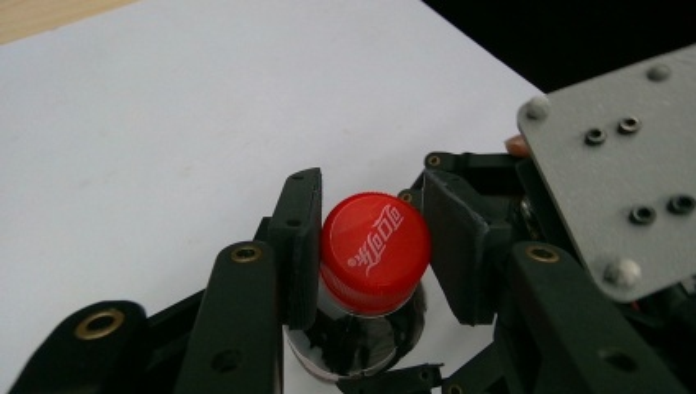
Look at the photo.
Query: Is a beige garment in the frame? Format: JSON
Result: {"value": false}
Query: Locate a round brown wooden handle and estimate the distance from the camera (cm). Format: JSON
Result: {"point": null, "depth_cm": null}
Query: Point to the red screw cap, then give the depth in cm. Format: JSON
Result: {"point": [375, 251], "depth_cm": 10}
